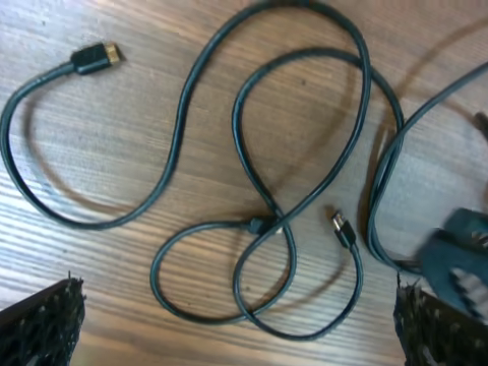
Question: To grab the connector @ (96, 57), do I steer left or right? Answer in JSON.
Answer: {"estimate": "left"}

